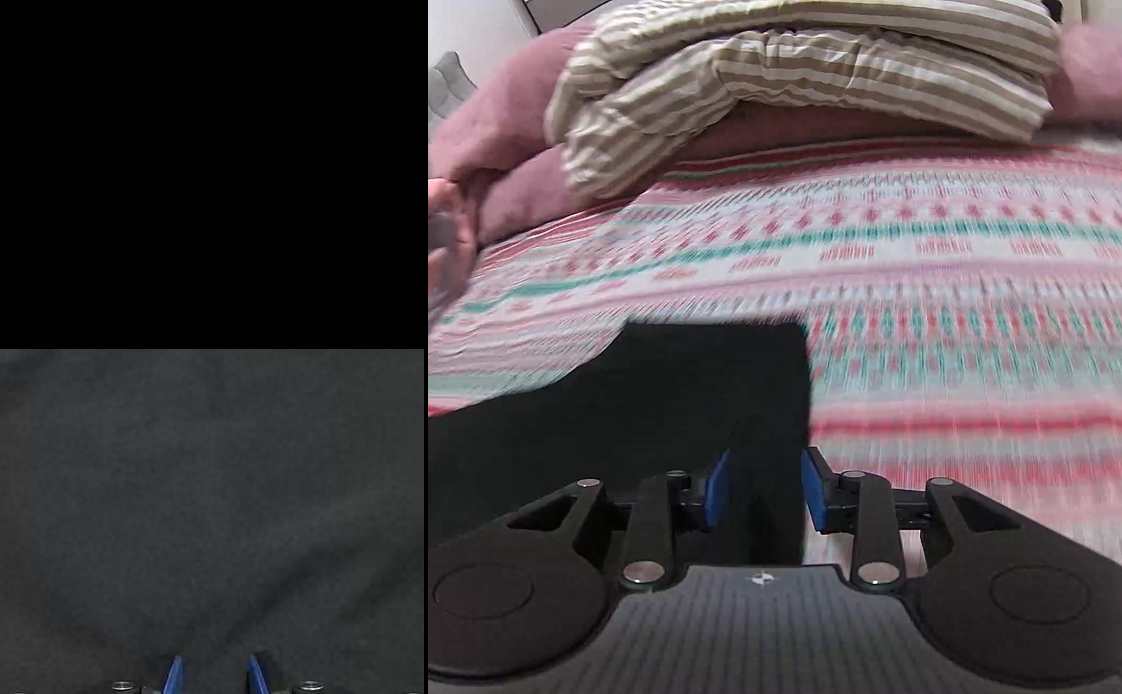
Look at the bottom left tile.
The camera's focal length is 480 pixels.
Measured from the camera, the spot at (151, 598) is 15.7 centimetres away.
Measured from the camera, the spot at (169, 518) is 17.6 centimetres away.
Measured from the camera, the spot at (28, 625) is 14.6 centimetres away.
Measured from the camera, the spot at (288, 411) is 21.8 centimetres away.
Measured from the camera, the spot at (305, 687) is 10.5 centimetres away.
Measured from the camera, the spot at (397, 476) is 20.6 centimetres away.
